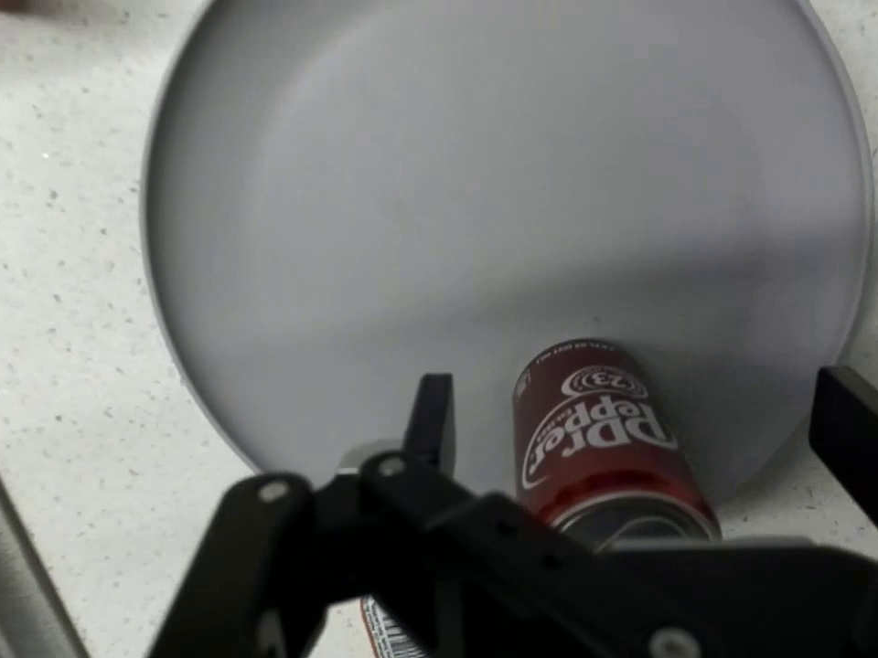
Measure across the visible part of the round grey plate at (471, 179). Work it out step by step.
True size: about 26.6 cm
Edge pixels: (146, 250), (867, 250)
Apparent size = 867 - 146 = 721 px
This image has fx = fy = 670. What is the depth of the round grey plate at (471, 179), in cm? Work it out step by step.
Depth = focal length * true size / apparent size = 670 * 26.6 / 721 = 24.7 cm
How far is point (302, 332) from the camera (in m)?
0.27
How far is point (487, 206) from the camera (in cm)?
25.1
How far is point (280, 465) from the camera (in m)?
0.28
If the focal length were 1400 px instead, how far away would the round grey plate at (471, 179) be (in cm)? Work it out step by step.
Depth = focal length * true size / apparent size = 1400 * 26.6 / 721 = 51.7 cm
